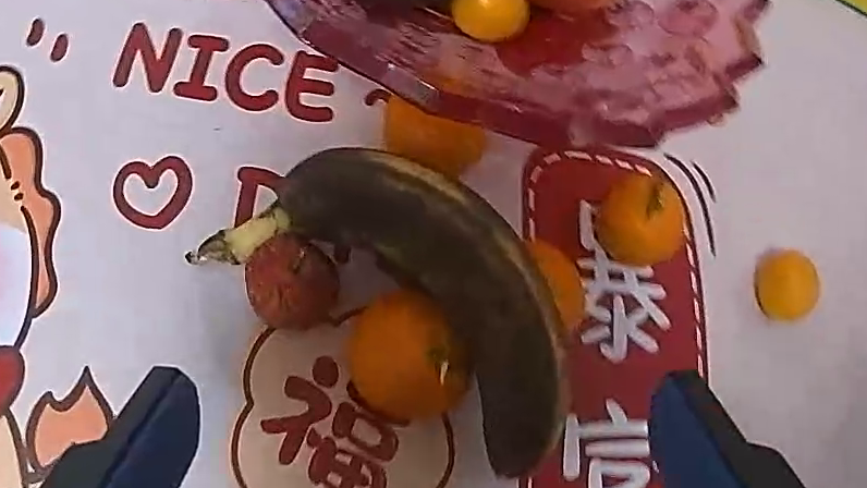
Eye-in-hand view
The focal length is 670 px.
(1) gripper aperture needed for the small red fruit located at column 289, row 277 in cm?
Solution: Roughly 3.1 centimetres.
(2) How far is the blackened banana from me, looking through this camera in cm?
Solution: Roughly 20.3 centimetres.
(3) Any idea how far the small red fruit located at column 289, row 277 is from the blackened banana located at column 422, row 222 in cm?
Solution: Straight line: 4.9 centimetres.
